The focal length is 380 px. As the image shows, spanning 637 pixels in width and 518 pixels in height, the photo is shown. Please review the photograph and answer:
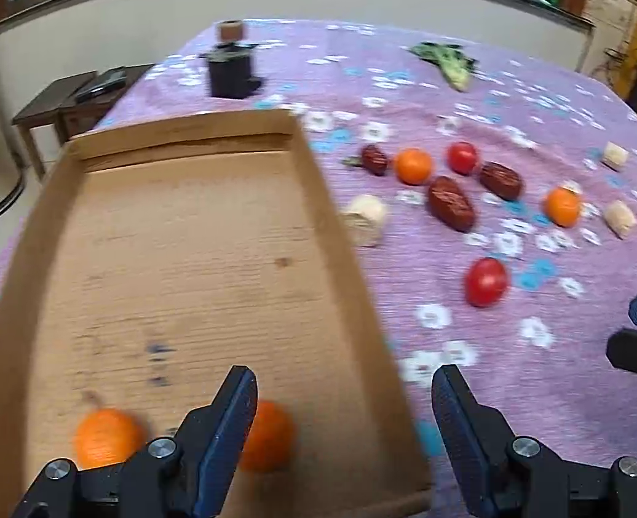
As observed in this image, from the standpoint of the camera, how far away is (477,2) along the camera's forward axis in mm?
1077

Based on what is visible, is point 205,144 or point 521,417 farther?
point 205,144

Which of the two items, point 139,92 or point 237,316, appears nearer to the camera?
point 237,316

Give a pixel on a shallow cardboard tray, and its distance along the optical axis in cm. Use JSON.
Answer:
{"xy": [178, 241], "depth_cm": 24.6}

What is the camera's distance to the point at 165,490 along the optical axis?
6.3 cm

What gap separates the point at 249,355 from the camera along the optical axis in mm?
195

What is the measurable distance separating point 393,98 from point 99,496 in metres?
0.463

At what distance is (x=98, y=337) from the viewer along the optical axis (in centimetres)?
19.0

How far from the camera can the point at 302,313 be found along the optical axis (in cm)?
21.7

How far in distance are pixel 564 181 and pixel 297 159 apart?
0.896 ft

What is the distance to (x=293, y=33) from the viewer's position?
1.992 feet

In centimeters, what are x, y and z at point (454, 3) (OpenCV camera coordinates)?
(47.7, -94.4, 109.4)

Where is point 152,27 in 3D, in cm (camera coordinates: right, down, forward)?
(-66.7, -91.0, 119.0)

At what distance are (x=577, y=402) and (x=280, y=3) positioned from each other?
143.6 cm

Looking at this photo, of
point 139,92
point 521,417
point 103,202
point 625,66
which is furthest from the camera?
point 625,66

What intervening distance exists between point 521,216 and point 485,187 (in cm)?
4.3

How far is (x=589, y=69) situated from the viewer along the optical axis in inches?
46.04

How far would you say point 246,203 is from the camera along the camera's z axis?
27.8 cm
